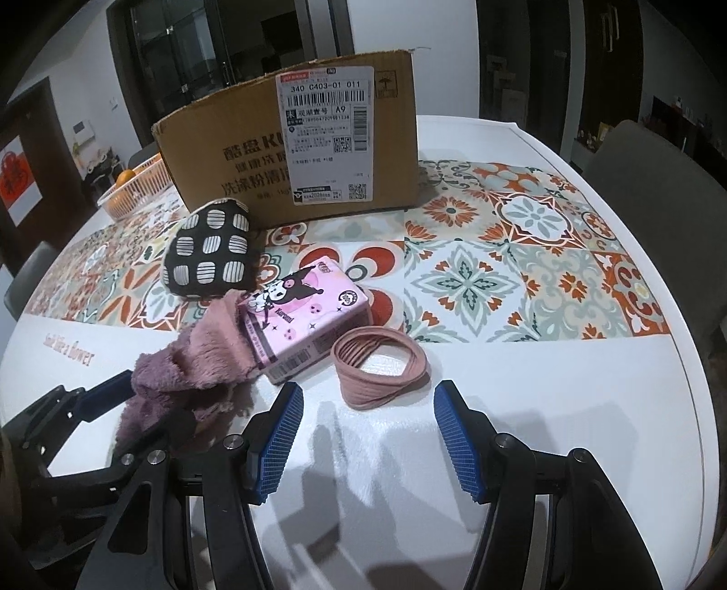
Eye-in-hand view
depth of the pink tissue pack located at (294,320) (inches): 5.9
depth of the cloth located at (193,373) (inches): 4.7
the pink tissue pack located at (294,320)_width (inches): 2.6
est. distance the pink tissue pack located at (294,320) to the cloth located at (193,373) (inches): 2.5
